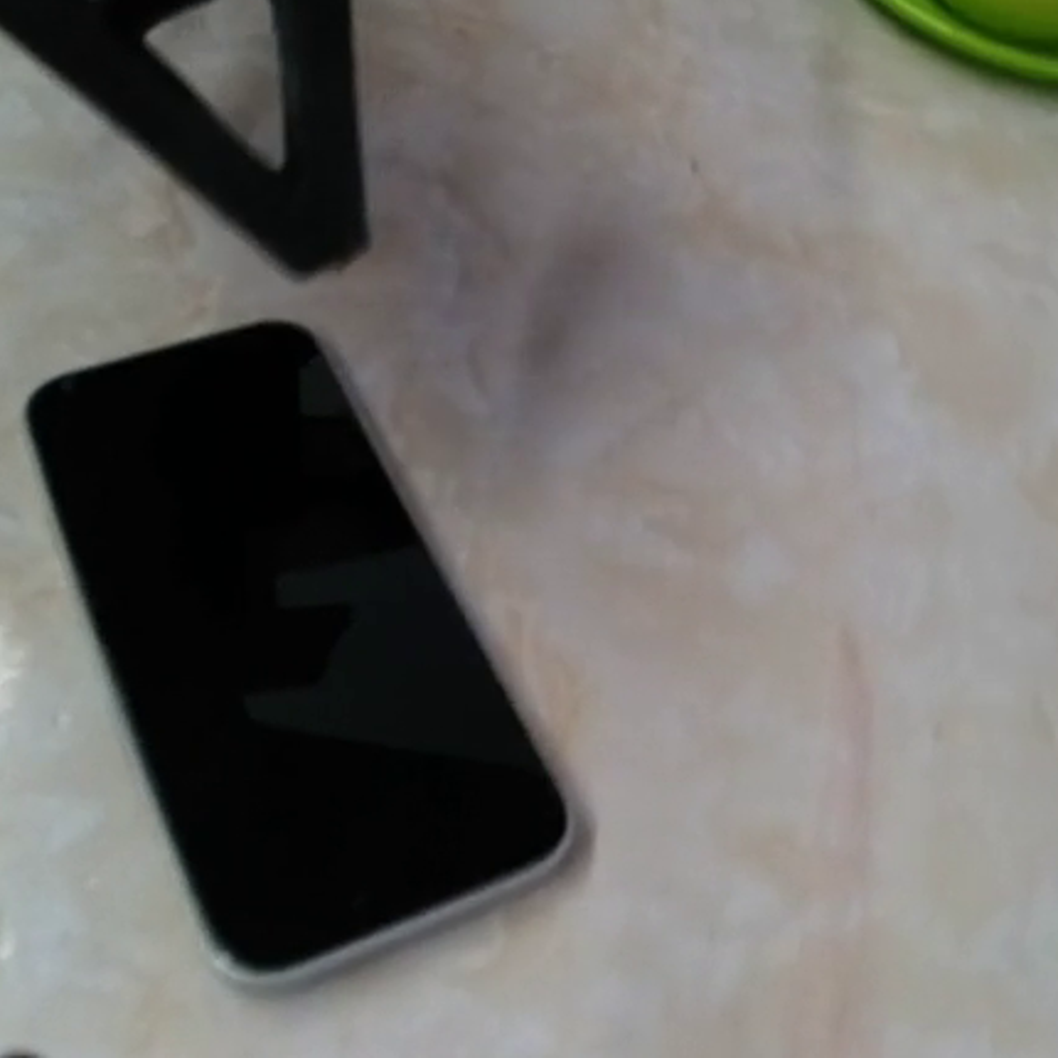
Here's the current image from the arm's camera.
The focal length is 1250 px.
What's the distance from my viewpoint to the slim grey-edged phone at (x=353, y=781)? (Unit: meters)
It's 0.225 m away.
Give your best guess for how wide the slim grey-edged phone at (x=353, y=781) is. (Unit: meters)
Roughly 0.069 m.
